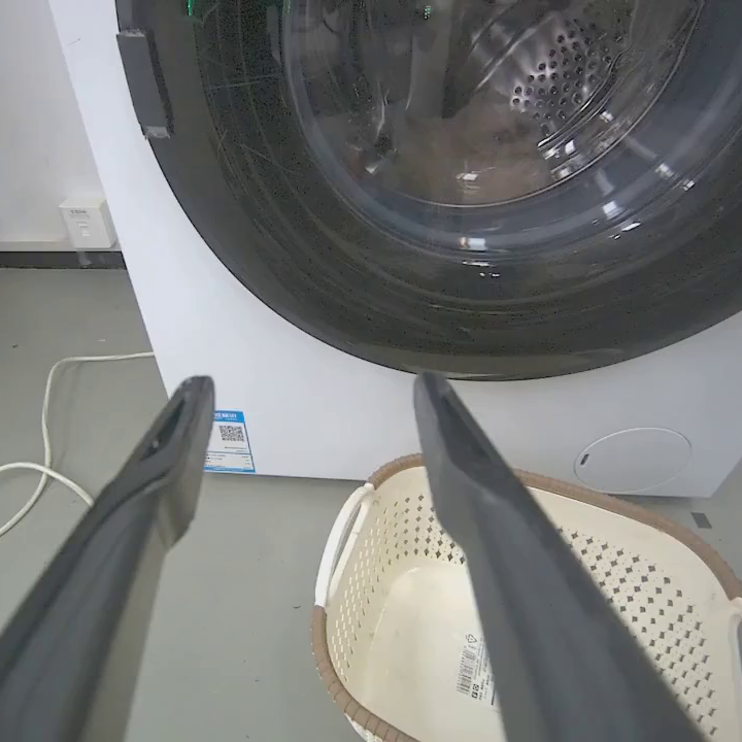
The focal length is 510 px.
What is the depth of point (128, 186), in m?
0.394
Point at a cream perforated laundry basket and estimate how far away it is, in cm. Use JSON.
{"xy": [394, 632], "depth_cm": 50.0}
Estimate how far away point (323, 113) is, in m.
0.369
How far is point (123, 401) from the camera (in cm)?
78.9
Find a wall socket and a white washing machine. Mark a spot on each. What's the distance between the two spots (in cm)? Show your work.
Wall socket: at (88, 220), depth ≈ 103.9 cm
White washing machine: at (559, 199), depth ≈ 40.0 cm
Gap in the image plane ≈ 69.4 cm
Depth gap = 103.9 − 40.0 = 63.9 cm
Distance = √(gap in the image plane² + depth gap²) = √(69.4² + 63.9²) = 94.3 cm
